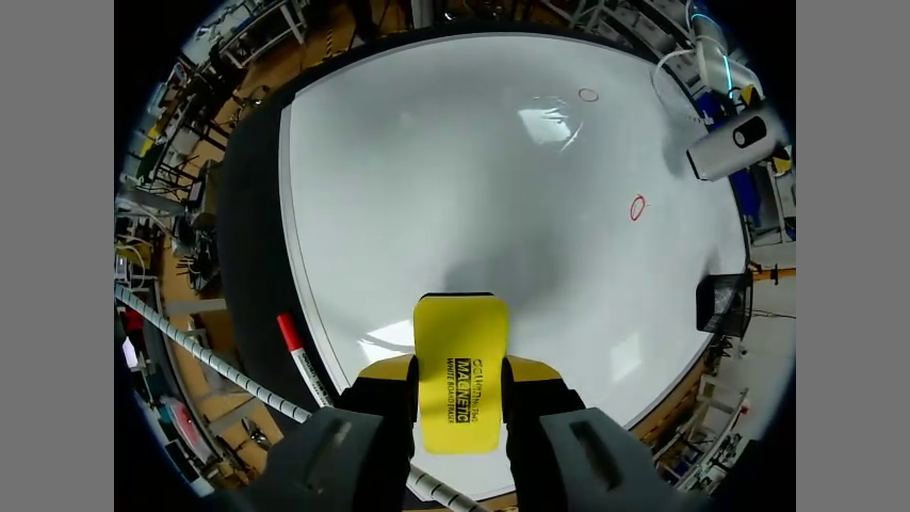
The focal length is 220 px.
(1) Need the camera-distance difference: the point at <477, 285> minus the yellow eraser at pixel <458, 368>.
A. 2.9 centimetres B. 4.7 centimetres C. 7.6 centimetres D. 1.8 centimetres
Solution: C
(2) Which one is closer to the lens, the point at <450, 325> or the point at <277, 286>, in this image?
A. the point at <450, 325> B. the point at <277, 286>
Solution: A
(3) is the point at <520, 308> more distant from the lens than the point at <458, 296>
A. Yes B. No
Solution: A
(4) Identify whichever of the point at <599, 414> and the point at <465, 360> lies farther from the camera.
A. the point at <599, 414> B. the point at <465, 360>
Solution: B
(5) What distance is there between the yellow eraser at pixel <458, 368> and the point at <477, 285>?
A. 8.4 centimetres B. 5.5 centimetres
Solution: A
